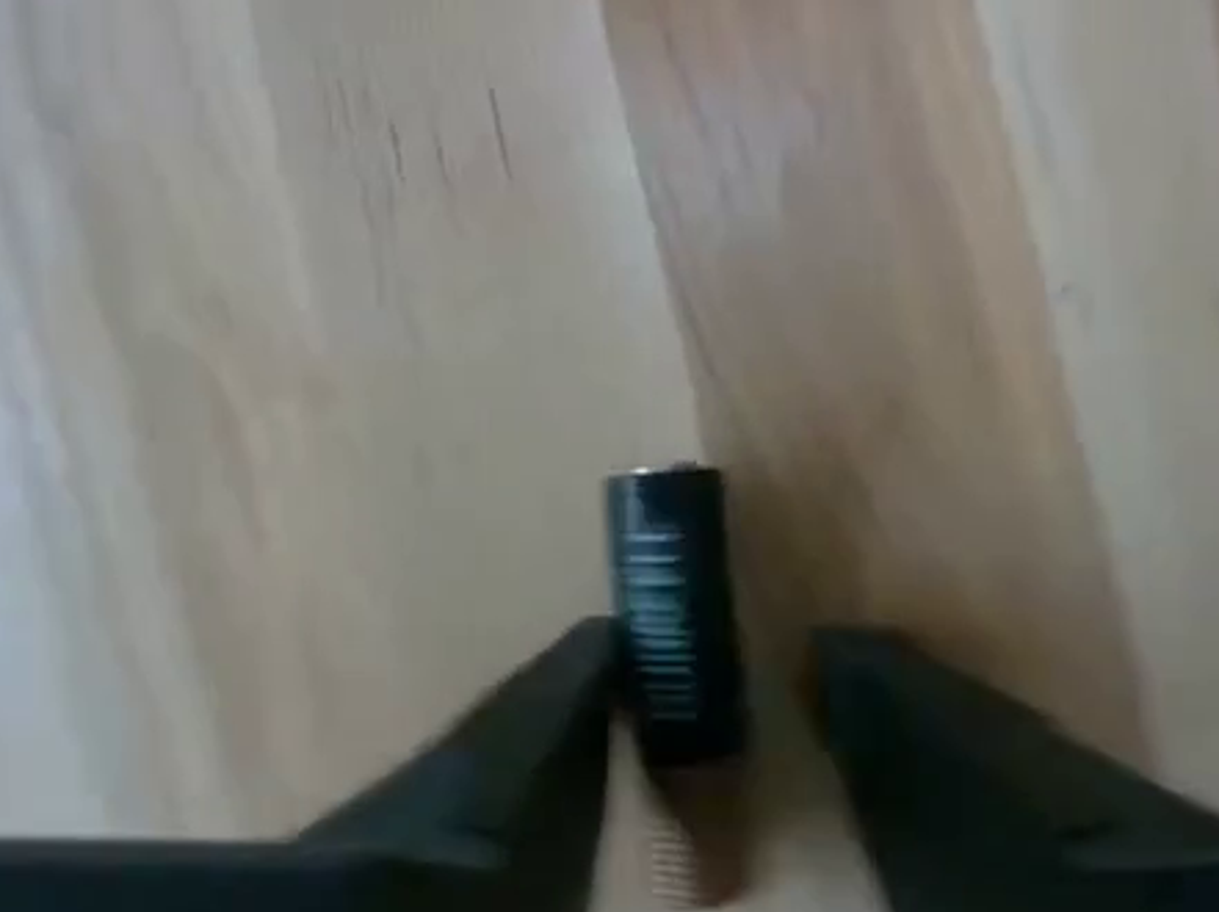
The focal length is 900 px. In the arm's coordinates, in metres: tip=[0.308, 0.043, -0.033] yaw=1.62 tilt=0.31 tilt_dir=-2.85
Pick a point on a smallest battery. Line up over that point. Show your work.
Smallest battery: at (667, 501)
Where the gripper would land: (741, 662)
Offset right in the picture ≈ -0.007 m
Offset up in the picture ≈ 0.020 m
Picture right, in the arm's axes = (cos(yaw), sin(yaw)) = (cos(1.62), sin(1.62)) = (-0.049, 0.999)
Picture up, in the arm's axes = (-sin(yaw), cos(yaw)) = (-0.999, -0.049)
Move = offset right * picture right + offset up * picture up = -0.007 * (-0.049, 0.999) + 0.020 * (-0.999, -0.049) = (-0.020, -0.008) m
Goal = tip + move = (0.308, 0.043) + (-0.020, -0.008) = (0.288, 0.035) m
Distance to move = sqrt((-0.020)^2 + (-0.008)^2) = 0.022 m
Lined up already (within 0.02 m)? 0.022 >= 0.02, so no
